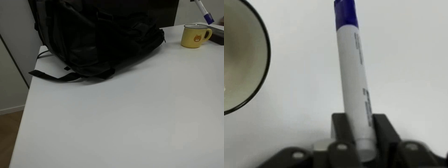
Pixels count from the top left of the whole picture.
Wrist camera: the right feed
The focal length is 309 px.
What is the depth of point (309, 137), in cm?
38.2
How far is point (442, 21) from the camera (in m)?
0.44
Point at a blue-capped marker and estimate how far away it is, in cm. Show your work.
Position in the image: (352, 72)
Endpoints: (341, 77), (365, 74)
Apparent span = sqrt((365 - 341)**2 + (77 - 74)**2) = 24 px
Actual span ~ 1.4 cm
Depth = focal length * actual span / apparent span = 309 * 1.4 / 24 = 18.0 cm
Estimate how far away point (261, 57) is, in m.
0.25
